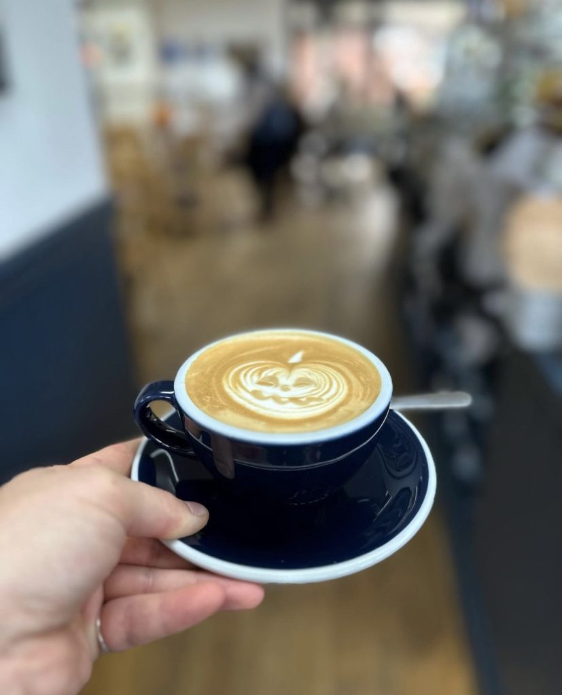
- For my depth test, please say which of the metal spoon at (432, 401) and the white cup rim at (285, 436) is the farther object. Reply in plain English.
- Of the metal spoon at (432, 401) and the white cup rim at (285, 436), the one sitting further away is the metal spoon.
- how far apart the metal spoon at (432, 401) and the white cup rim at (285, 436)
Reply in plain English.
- The distance from the metal spoon at (432, 401) to the white cup rim at (285, 436) is 0.108 metres.
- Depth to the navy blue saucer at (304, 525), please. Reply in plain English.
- The distance between the camera and the navy blue saucer at (304, 525) comes out to 0.388 metres.
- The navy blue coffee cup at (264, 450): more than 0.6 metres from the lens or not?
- no
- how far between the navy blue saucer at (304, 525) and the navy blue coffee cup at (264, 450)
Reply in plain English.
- Measured in 3D, the distance from the navy blue saucer at (304, 525) to the navy blue coffee cup at (264, 450) is 0.059 metres.
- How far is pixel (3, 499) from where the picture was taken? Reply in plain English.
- The z-distance from the camera to pixel (3, 499) is 0.374 metres.
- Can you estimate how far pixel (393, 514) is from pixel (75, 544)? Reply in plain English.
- Pixel (393, 514) lies at a distance from pixel (75, 544) of about 0.154 metres.
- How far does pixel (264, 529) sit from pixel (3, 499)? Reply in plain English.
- The direct distance between pixel (3, 499) and pixel (264, 529) works out to 0.127 metres.
